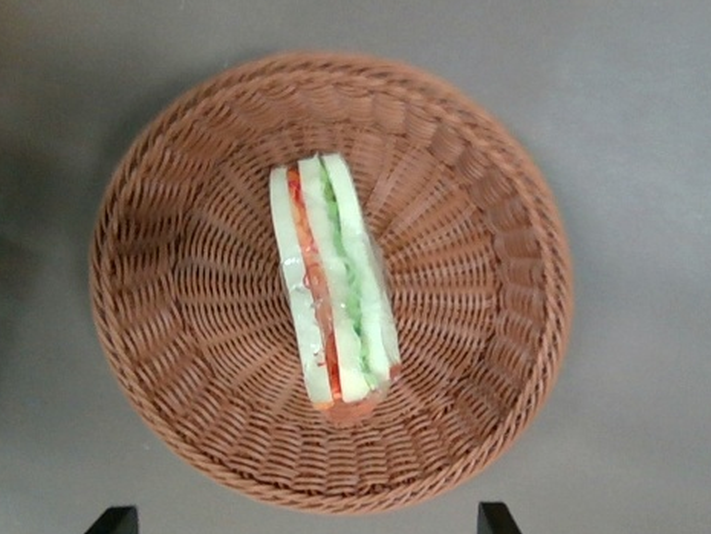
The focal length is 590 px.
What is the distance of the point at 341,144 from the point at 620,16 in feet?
0.61

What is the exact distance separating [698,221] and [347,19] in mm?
260

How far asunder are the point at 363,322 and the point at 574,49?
21.4 centimetres

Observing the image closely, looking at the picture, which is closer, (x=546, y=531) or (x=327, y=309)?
(x=327, y=309)

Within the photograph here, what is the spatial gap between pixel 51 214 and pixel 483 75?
30.4cm

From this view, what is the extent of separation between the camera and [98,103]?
0.39m

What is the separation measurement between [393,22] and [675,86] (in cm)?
17.9

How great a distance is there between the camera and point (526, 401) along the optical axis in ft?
1.18

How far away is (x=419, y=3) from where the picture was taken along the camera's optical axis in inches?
14.13

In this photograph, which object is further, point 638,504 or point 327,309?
point 638,504

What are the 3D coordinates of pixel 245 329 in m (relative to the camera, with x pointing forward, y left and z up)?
(0.410, 0.075, -0.043)

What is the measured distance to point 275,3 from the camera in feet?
1.21

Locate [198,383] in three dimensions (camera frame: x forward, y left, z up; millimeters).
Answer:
(418, 109, -81)

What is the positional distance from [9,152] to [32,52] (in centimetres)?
6.7

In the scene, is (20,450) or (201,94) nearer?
(201,94)

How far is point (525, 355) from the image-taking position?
367 millimetres

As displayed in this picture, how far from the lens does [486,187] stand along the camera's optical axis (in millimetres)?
357

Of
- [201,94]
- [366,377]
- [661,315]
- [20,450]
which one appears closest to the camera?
[366,377]

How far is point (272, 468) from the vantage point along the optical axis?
41.0cm

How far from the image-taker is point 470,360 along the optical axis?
0.40 m

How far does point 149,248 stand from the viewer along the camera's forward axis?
38.7cm

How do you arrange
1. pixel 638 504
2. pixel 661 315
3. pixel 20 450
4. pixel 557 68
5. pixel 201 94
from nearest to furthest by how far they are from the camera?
pixel 201 94
pixel 557 68
pixel 661 315
pixel 638 504
pixel 20 450

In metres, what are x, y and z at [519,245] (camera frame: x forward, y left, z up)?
(0.358, -0.100, 0.013)
